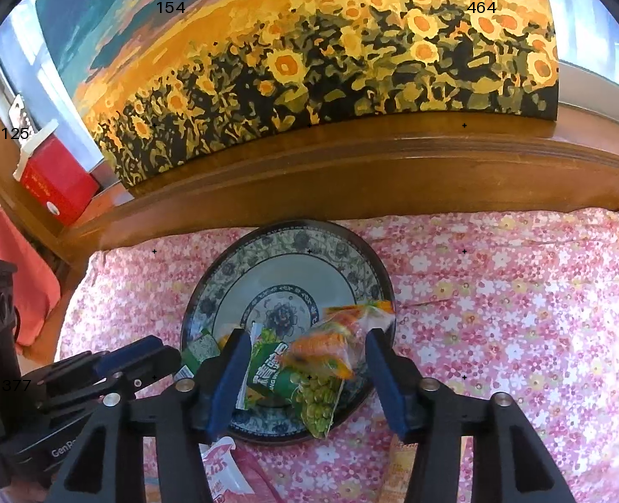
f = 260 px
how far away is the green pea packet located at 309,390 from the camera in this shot Measured from the camera, the green pea packet located at 309,390 is 12.7 cm away.
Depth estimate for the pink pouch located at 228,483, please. From the lens, the pink pouch located at 228,483 is about 9.9 cm away.
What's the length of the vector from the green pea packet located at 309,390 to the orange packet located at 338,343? A string stretched from the green pea packet located at 309,390 to the orange packet located at 338,343 would measure 3.1 cm.
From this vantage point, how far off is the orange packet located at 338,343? The estimated depth of the orange packet located at 338,343 from the camera is 13.6 cm.
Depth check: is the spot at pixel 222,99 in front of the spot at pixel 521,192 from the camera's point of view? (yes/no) no
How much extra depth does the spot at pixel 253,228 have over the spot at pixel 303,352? The depth of the spot at pixel 253,228 exceeds that of the spot at pixel 303,352 by 10.0 cm.
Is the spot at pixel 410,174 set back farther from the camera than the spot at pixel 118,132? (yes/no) no
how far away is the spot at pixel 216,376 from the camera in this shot Along the camera's viewing axis, the spot at pixel 216,376 is 8.0 cm out.
